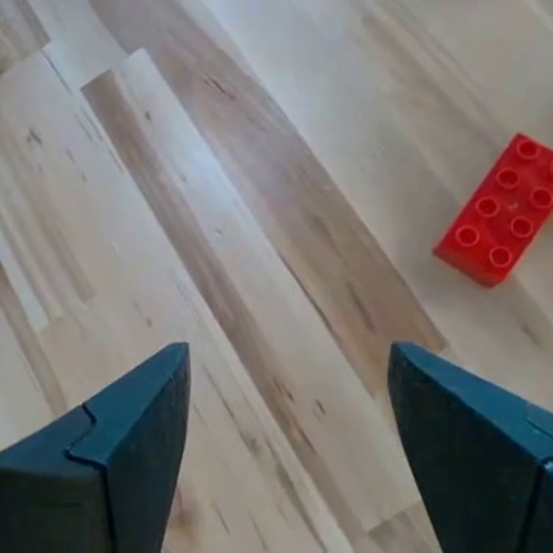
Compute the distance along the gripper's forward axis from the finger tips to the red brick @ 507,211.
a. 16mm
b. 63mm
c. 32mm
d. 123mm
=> d
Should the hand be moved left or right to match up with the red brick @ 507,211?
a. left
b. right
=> b
